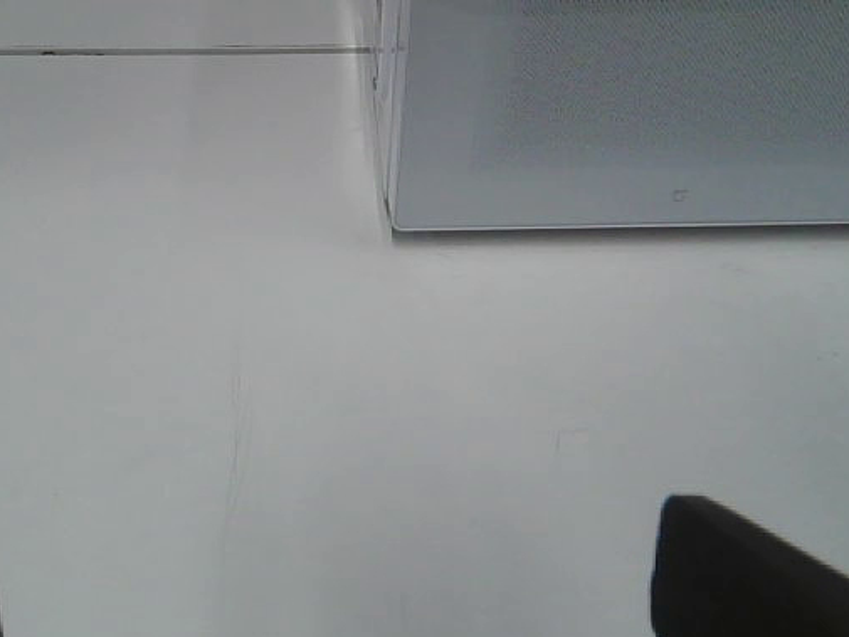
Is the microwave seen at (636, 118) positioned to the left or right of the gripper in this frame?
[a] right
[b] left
a

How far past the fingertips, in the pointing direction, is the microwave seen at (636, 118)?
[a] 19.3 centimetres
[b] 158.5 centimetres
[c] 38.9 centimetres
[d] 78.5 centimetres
c

